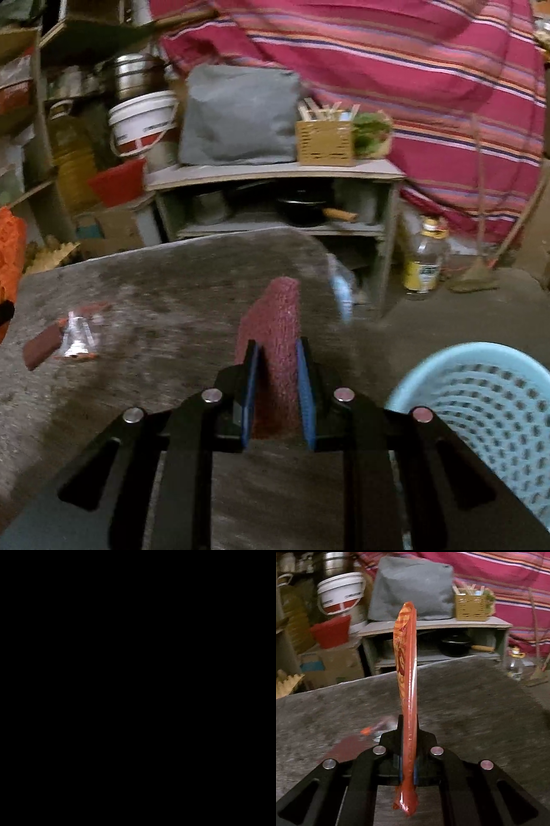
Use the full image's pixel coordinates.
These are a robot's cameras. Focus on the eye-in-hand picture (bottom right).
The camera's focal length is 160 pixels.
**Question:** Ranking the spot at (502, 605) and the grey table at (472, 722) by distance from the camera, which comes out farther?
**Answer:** spot at (502, 605)

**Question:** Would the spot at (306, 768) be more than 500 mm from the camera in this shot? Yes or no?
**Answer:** No

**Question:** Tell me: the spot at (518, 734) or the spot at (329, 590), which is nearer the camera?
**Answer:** spot at (518, 734)

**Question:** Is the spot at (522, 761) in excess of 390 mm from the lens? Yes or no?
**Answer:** No

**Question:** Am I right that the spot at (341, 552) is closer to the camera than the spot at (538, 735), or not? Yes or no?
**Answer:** No

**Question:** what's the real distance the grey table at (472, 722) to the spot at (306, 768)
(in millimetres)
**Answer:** 314

